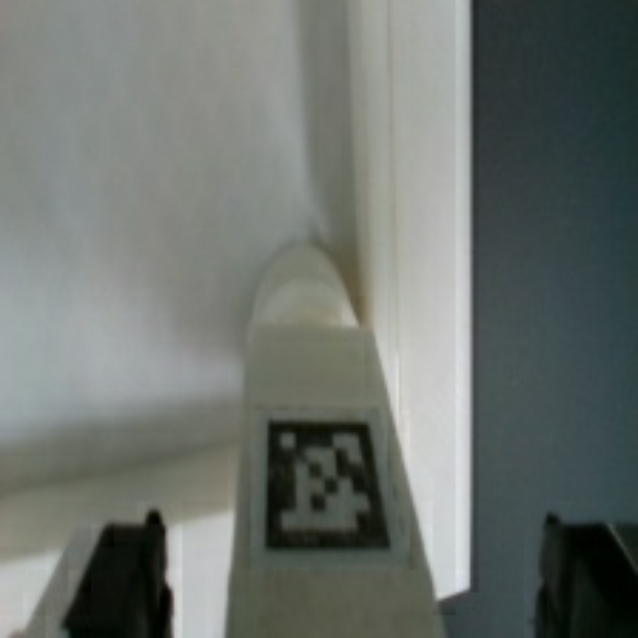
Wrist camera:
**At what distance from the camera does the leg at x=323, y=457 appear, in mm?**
85 millimetres

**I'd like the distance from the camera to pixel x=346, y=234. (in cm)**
14.3 centimetres

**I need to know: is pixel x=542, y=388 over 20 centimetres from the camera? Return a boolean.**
false

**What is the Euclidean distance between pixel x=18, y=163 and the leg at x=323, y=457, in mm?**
106 millimetres

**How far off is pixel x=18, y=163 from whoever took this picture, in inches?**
5.1 inches

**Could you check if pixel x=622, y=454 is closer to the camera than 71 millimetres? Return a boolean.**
false

